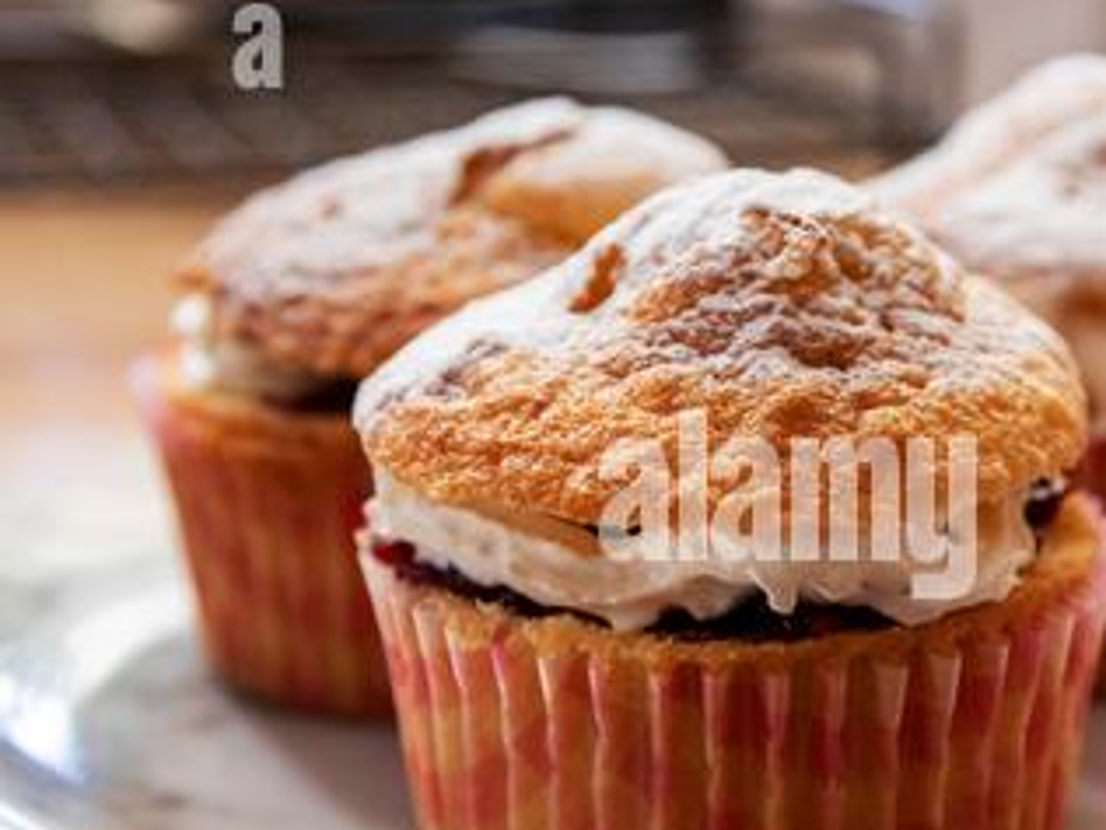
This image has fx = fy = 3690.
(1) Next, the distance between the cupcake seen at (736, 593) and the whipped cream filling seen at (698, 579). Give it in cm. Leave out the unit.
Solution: 0.4
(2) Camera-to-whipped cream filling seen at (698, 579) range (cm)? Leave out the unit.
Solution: 32.5
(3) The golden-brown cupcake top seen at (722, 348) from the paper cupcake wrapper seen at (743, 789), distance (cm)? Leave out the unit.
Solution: 4.0
